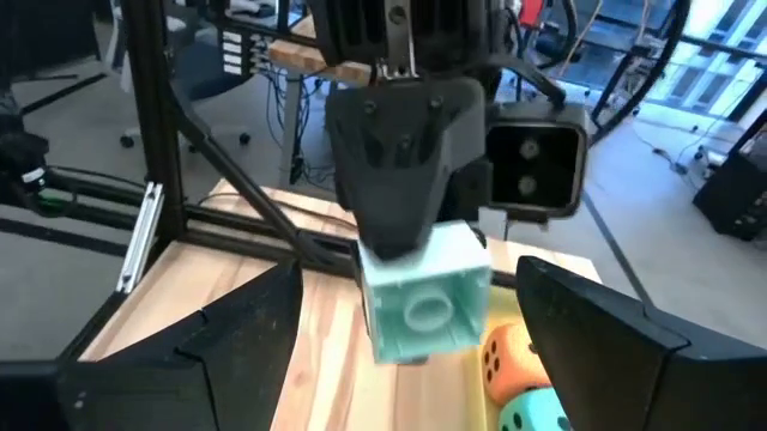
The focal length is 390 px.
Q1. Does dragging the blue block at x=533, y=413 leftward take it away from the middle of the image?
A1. No.

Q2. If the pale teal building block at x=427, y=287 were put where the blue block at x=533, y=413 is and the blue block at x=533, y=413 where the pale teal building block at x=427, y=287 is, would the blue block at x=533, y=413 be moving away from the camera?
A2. No.

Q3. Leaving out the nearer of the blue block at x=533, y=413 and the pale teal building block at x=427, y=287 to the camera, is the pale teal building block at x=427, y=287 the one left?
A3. No.

